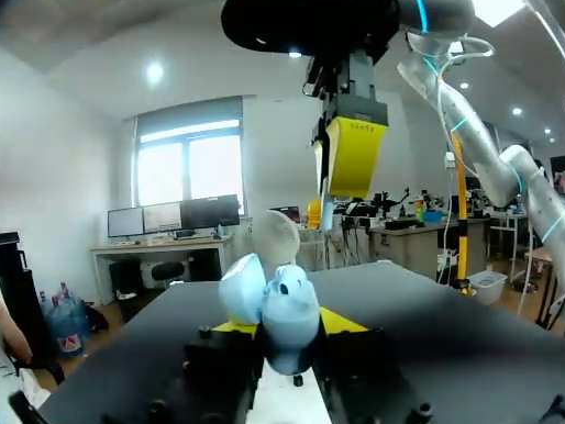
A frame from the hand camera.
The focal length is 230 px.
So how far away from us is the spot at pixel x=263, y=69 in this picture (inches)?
That's 89.4 in.
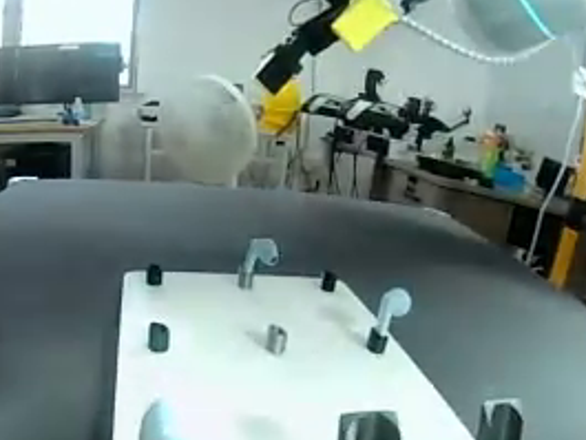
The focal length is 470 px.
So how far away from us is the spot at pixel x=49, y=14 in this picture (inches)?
That's 92.6 in.
